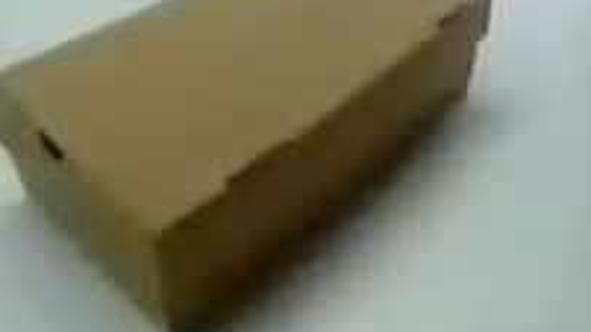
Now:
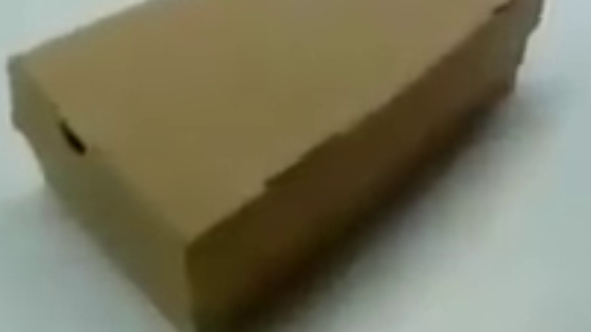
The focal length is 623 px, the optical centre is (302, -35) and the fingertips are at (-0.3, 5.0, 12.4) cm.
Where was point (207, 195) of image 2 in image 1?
[173, 193]
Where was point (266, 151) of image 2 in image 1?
[227, 153]
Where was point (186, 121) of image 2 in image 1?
[154, 129]
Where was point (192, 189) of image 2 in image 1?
[159, 188]
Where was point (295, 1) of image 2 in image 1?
[254, 18]
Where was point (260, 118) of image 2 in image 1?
[220, 125]
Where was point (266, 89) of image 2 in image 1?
[226, 99]
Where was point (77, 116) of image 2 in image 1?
[55, 126]
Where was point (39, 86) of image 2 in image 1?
[19, 100]
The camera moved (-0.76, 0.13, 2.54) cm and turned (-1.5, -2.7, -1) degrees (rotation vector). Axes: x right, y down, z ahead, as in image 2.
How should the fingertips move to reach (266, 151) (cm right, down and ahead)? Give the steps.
In image 1: (227, 153)
Lens distortion: too large to triangulate
Estimated depth ≈ 24.2 cm
Right of the camera ≈ -1.5 cm
Down from the camera ≈ 7.5 cm
Offset = (right, down, depth) - fingertips = (-1.5, 7.5, 24.2) - (-0.3, 5.0, 12.4) = (-1.2, 2.5, 11.8) cm
Between the fingers? no
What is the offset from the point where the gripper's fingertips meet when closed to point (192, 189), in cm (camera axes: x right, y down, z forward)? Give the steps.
In image 1: (159, 188)
Lens distortion: too large to triangulate
Estimated depth ≈ 22.1 cm
Right of the camera ≈ -4.1 cm
Down from the camera ≈ 8.4 cm
Offset = (right, down, depth) - fingertips = (-4.1, 8.4, 22.1) - (-0.3, 5.0, 12.4) = (-3.8, 3.4, 9.7) cm
Between the fingers? no
